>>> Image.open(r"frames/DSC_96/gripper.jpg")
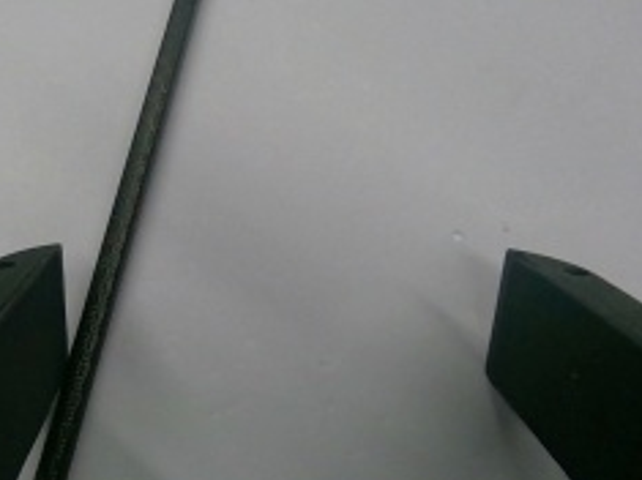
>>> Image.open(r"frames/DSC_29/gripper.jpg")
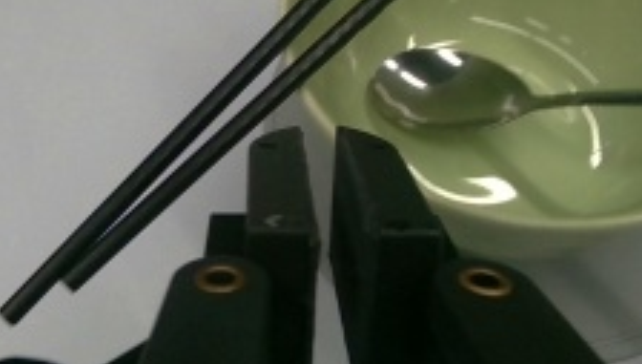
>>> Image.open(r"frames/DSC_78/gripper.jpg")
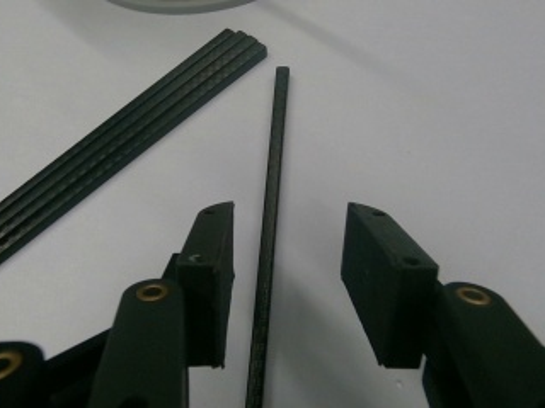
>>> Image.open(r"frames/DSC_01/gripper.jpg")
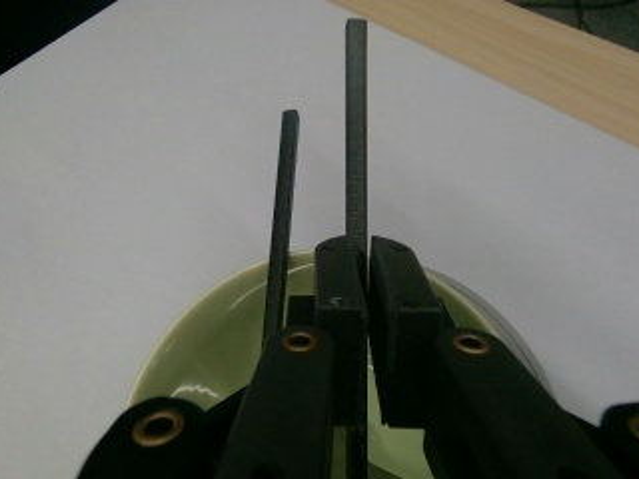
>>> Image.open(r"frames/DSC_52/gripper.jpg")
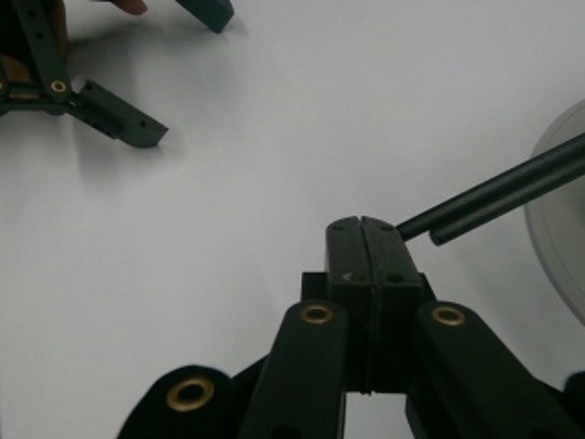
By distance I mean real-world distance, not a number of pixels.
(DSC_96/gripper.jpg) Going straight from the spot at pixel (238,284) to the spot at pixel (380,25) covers 73mm.
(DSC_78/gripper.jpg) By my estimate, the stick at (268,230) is 139mm from the camera.
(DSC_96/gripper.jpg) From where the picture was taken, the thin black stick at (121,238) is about 110mm away.
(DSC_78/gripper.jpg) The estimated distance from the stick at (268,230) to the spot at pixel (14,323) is 95mm.
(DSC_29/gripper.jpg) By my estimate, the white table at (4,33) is 244mm from the camera.
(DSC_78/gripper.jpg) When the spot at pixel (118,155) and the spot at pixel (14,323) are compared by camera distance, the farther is the spot at pixel (118,155).
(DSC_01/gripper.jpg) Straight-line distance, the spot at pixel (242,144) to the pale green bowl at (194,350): 156mm.
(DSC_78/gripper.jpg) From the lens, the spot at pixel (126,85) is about 175mm away.
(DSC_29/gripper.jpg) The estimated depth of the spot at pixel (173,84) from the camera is 232mm.
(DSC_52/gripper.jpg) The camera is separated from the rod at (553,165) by 81mm.
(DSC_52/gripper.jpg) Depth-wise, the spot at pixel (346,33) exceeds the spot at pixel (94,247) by 46mm.
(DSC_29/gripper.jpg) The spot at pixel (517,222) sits 130mm from the camera.
